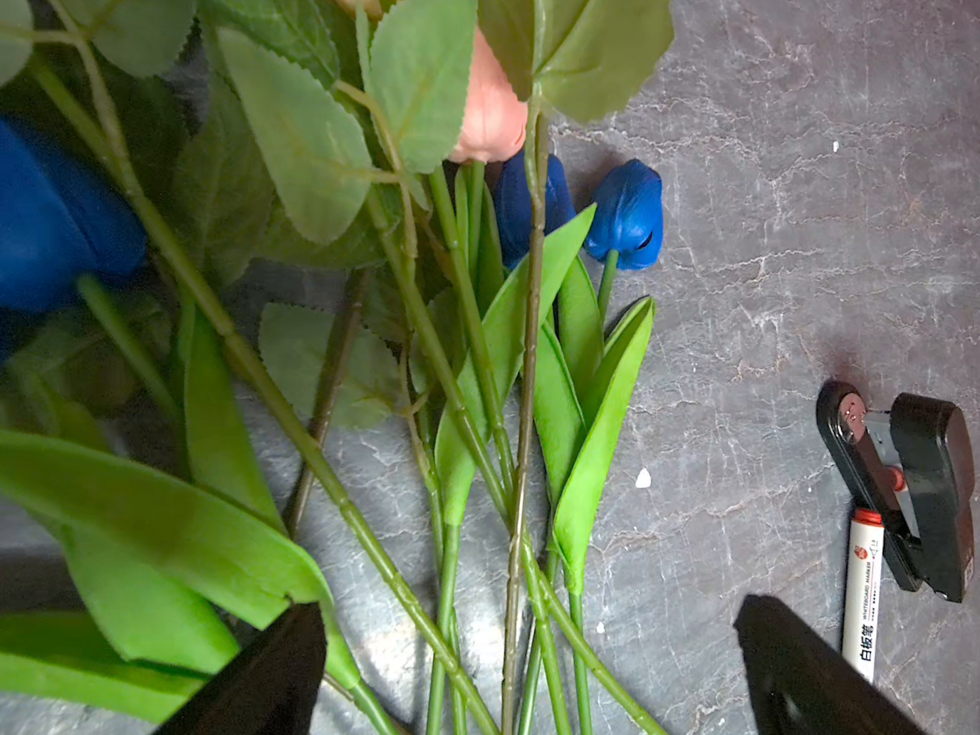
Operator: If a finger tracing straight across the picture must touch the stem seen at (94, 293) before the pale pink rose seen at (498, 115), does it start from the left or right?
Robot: left
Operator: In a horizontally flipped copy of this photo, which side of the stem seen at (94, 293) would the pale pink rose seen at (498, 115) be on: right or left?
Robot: left
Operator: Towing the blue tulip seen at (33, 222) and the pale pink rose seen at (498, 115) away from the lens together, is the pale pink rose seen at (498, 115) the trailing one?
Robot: no
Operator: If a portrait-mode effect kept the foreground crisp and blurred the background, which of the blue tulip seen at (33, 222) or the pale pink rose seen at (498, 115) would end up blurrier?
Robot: the pale pink rose
